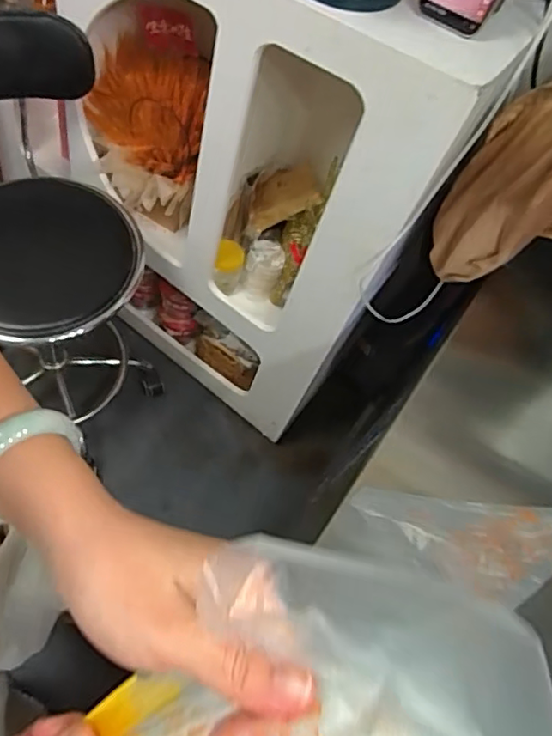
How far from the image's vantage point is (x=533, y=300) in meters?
0.948

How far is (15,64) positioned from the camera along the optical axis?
89.4 cm

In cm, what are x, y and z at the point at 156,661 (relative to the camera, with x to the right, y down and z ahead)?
(-4.6, 10.3, 22.6)

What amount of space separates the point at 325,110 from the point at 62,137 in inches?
30.43

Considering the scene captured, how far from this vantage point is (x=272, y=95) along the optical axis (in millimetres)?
1021

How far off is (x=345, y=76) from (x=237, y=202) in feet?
1.525

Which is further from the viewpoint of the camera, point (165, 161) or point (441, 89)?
point (165, 161)

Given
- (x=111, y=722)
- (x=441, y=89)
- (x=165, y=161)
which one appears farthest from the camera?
(x=165, y=161)

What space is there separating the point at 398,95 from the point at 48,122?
3.324ft

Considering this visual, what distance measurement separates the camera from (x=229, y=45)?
743 mm

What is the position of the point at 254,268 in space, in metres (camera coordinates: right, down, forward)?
(-0.053, -0.216, 1.207)

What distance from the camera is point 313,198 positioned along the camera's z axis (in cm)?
109.0

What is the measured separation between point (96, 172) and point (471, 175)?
0.709 m

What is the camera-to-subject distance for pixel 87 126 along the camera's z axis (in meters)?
1.083

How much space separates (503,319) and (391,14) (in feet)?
1.600

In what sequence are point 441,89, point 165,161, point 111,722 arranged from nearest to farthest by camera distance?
point 111,722 < point 441,89 < point 165,161

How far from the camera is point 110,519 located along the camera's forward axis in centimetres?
24.7

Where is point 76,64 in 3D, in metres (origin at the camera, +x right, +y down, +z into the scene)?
(-0.351, -0.538, 0.930)

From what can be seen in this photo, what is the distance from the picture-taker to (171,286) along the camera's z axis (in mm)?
1359

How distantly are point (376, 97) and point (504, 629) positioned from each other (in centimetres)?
62.8

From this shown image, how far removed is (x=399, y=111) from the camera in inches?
27.24

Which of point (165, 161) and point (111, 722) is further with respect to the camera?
point (165, 161)
